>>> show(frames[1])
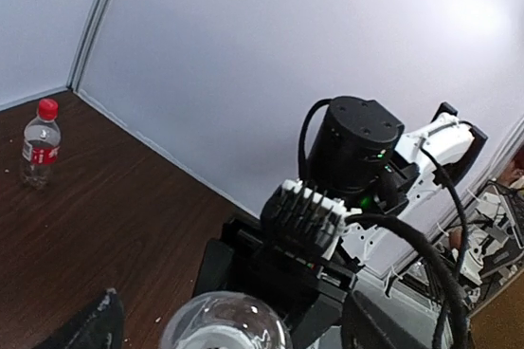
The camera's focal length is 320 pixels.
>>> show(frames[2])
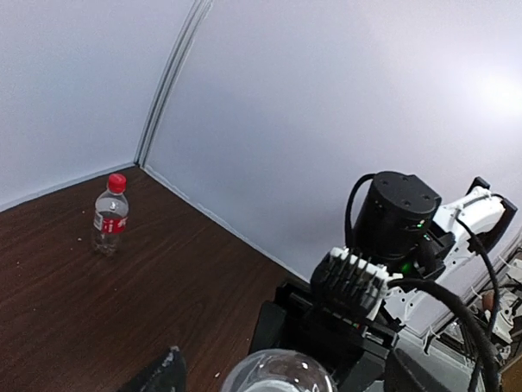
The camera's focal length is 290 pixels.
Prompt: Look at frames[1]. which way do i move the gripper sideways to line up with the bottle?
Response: left

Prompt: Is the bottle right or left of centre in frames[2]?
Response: left

